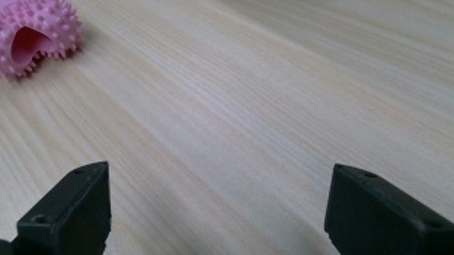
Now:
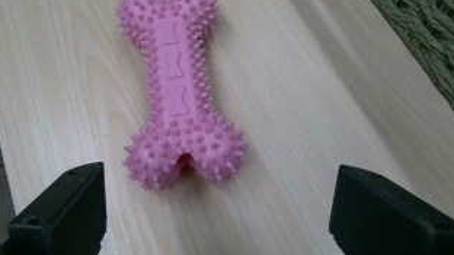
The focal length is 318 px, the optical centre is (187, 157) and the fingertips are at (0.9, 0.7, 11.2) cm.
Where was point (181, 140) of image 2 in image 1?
[14, 17]
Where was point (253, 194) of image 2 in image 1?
[105, 59]
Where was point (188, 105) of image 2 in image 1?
out of view
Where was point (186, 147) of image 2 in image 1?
[21, 20]
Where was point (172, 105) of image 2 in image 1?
[4, 1]
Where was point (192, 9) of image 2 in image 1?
out of view
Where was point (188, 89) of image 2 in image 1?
out of view
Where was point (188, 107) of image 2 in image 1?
out of view
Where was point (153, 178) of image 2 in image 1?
[3, 60]
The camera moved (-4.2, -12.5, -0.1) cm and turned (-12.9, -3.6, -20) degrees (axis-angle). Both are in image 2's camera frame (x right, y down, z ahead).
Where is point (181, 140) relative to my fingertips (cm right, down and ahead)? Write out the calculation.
Match in image 1: (14, 17)
Lens distortion: small
Corrected for the turn = (14, 17) rotated by (12.9, 3.6, 20) degrees = (92, -130)
Parallax in y = -130 - 140 = -270 px
Pixels from centre = -130 - 157 = -287 px
Depth = (focal length · move down - pixels from centre · move ahead) / parallax = (318 · (-12.5) - (-287) · (-0.1)) / (-270) = (-3975 - 28.7) / (-270) = -4003.7 / (-270) = 14.8 cm
Right of the camera = (x - centre x) · depth / focal length = (181 - 187) · 14.8 / 318 = -0.3 cm
Down from the camera = (y - centre y) · depth / focal length = (140 - 157) · 14.8 / 318 = -0.8 cm
Offset = (right, down, depth) - fingertips = (-0.3, -0.8, 14.8) - (0.9, 0.7, 11.2) = (-1.2, -1.5, 3.6) cm
Between the fingers? no
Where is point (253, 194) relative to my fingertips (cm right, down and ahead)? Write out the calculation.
Match in image 1: (105, 59)
Lens distortion: small
Corrected for the turn = (105, 59) rotated by (12.9, 3.6, 20) degrees = (173, -46)
Parallax in y = -46 - 194 = -240 px
Pixels from centre = -46 - 157 = -203 px
Depth = (focal length · move down - pixels from centre · move ahead) / parallax = (318 · (-12.5) - (-203) · (-0.1)) / (-240) = (-3975 - 20.3) / (-240) = -3995.3 / (-240) = 16.6 cm
Right of the camera = (x - centre x) · depth / focal length = (253 - 187) · 16.6 / 318 = 3.4 cm
Down from the camera = (y - centre y) · depth / focal length = (194 - 157) · 16.6 / 318 = 1.9 cm
Offset = (right, down, depth) - fingertips = (3.4, 1.9, 16.6) - (0.9, 0.7, 11.2) = (2.5, 1.2, 5.4) cm
Between the fingers? no
